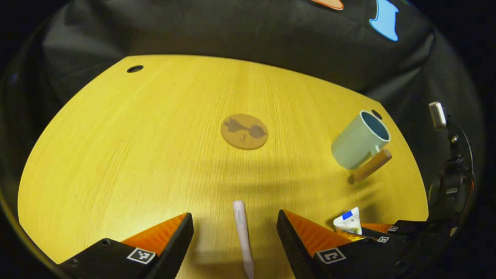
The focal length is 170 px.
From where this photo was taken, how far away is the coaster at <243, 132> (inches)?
Maybe 11.4 in.

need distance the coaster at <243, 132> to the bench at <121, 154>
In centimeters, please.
Looks like 21.2 cm.

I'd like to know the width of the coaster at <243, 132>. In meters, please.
I'd estimate 0.086 m.

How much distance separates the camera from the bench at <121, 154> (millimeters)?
Estimated at 218 mm.

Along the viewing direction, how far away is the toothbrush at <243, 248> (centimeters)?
The toothbrush at <243, 248> sits about 16.5 cm away.

